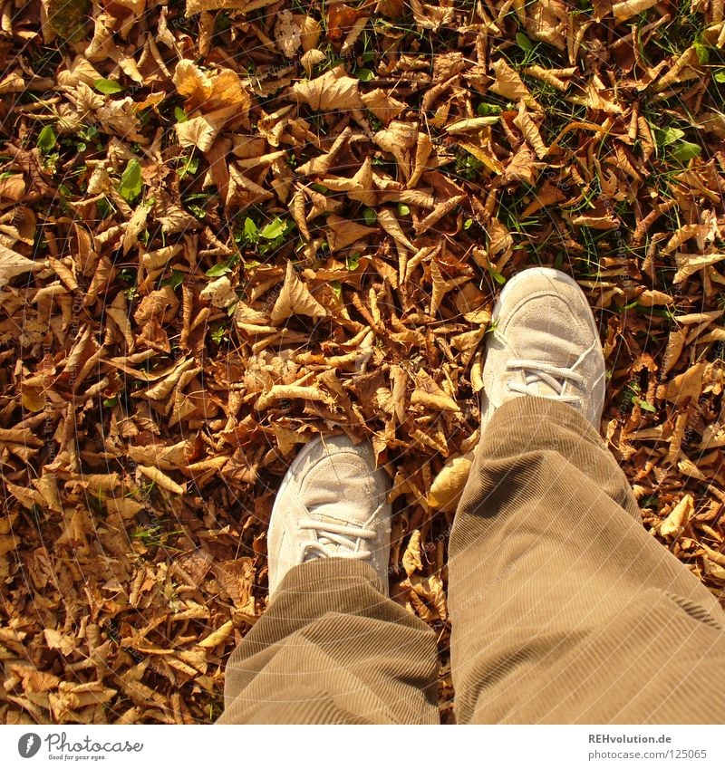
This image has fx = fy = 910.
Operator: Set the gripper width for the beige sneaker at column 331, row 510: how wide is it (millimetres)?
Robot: Approx. 116 millimetres
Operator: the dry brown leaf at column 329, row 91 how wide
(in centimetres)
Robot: Approx. 3.7 centimetres
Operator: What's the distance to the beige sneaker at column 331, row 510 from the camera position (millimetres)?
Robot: Approx. 860 millimetres
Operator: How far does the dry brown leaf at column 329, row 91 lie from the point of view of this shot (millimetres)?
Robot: Approx. 821 millimetres
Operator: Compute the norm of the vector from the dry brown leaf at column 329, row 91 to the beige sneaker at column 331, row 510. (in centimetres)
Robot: Approx. 38.5 centimetres
